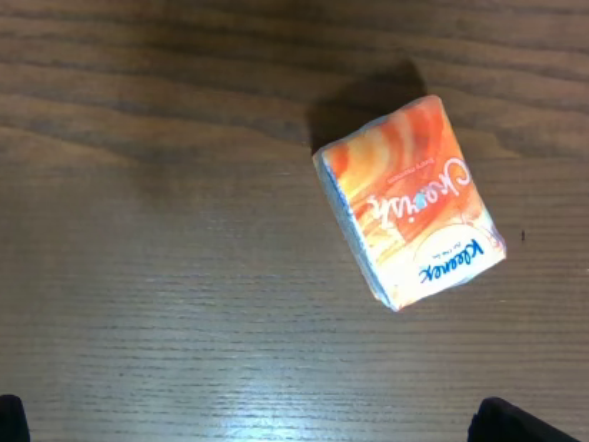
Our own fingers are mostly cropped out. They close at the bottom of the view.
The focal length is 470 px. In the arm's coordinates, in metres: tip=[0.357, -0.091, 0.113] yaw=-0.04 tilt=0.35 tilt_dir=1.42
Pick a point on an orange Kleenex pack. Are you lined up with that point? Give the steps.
Orange Kleenex pack: at (423, 238)
Where the gripper would land: (236, 303)
Gap right in the image ≈ 0.073 m
Gap up in the image ≈ 0.033 m
Image right, in the arm's axes = (cos(yaw), sin(yaw)) = (cos(-0.04), sin(-0.04)) = (0.999, -0.040)
Image up, in the arm's axes = (-sin(yaw), cos(yaw)) = (0.040, 0.999)
Move = gap right × image right + gap up × image up = 0.073 × (0.999, -0.040) + 0.033 × (0.040, 0.999) = (0.074, 0.030) m
Target = tip + move = (0.357, -0.091) + (0.074, 0.030) = (0.431, -0.061) m
Length of the move = √(0.074² + 0.030²) = 0.080 m
Lined up (within 0.02 m)? 0.080 ≥ 0.02, so no
